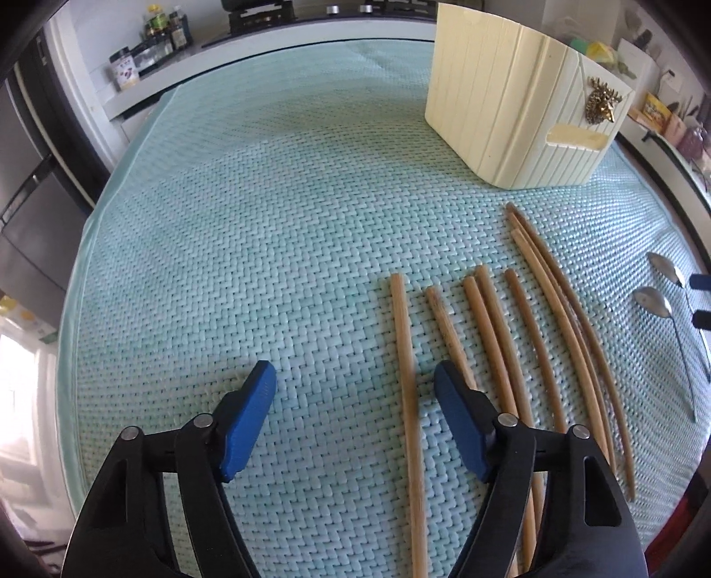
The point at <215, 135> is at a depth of 224 millimetres.
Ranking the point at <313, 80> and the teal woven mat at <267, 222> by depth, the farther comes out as the point at <313, 80>.
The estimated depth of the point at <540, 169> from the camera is 160 millimetres.
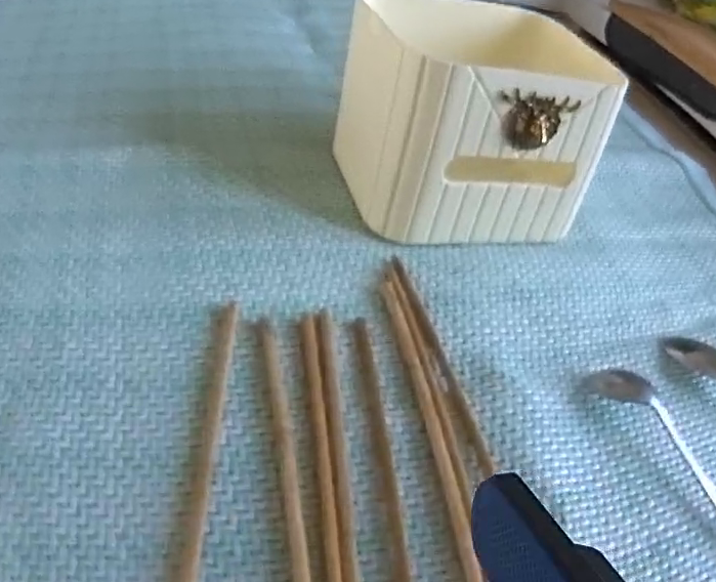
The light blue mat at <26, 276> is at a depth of 317 millimetres.
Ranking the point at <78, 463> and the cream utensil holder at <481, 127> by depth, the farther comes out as the cream utensil holder at <481, 127>.
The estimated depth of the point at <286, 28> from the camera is 651 millimetres.
